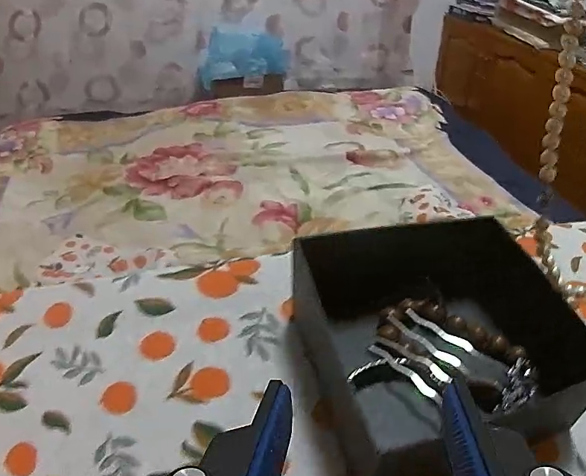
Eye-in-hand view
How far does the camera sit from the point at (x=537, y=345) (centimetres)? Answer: 22.6
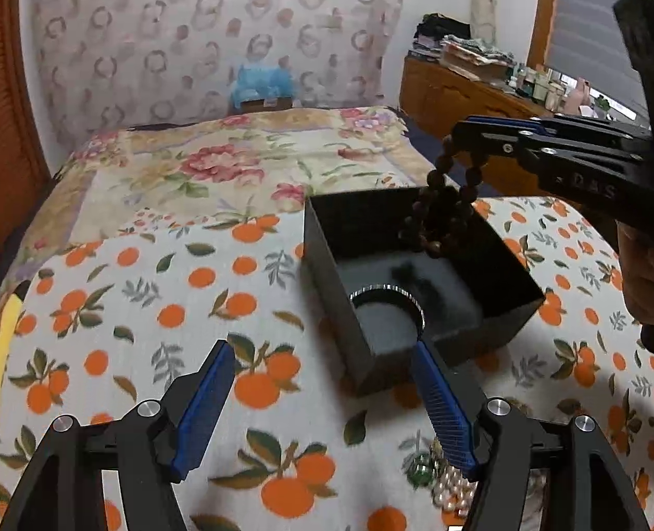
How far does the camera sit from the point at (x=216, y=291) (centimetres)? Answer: 22.8
